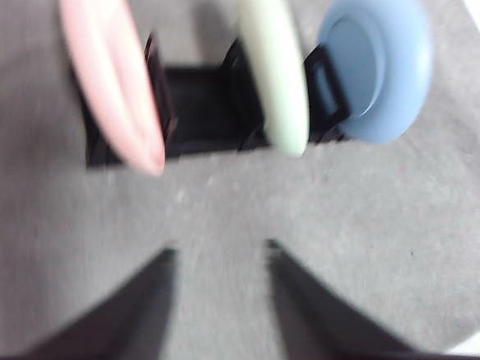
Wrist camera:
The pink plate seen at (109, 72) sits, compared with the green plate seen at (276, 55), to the left in the photo.
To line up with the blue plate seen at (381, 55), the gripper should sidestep right.
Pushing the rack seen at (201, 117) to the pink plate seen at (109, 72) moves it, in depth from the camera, closer
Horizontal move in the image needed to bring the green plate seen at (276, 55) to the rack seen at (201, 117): left.
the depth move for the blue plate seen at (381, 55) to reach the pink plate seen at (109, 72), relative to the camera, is closer
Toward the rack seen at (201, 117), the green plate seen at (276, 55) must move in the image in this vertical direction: down.
